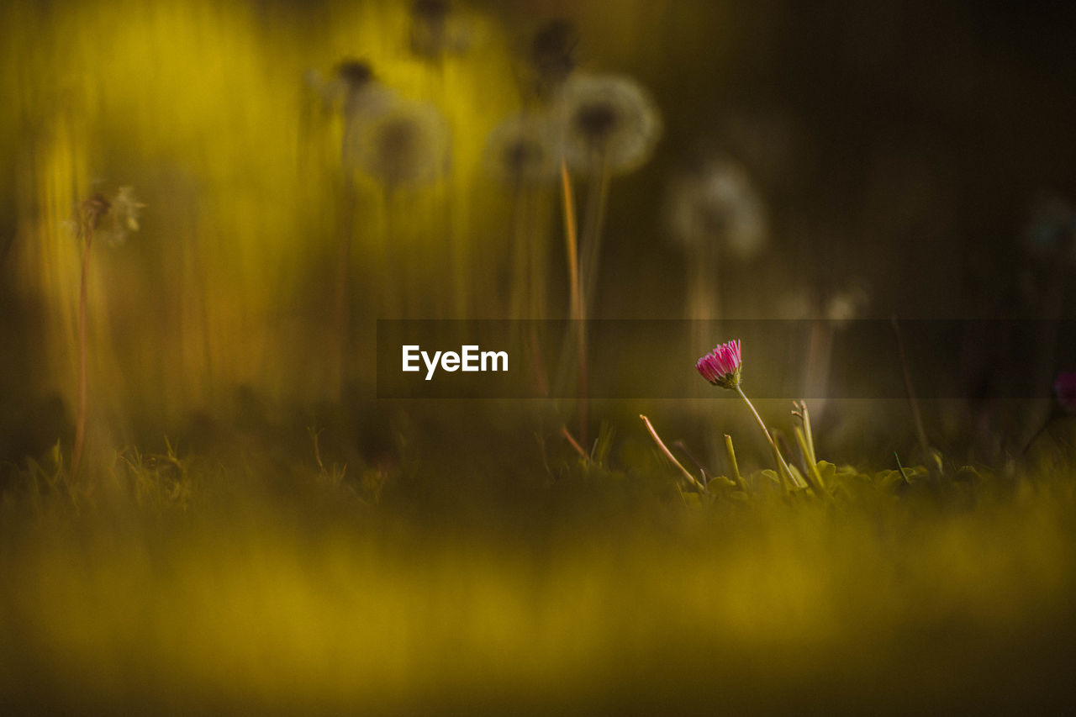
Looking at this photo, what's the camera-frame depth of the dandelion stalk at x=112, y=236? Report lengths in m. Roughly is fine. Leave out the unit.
0.40
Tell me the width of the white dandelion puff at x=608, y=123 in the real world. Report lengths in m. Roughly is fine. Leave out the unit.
0.05
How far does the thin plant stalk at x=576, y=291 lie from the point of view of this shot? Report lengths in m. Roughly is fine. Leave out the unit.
0.41
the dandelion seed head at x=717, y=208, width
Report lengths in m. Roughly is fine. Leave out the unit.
0.05
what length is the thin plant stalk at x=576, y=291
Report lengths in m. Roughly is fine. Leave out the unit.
0.11
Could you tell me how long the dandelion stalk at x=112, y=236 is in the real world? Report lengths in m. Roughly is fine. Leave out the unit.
0.11
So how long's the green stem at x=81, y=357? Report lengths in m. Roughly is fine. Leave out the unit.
0.10
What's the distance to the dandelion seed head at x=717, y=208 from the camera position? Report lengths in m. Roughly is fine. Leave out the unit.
0.41
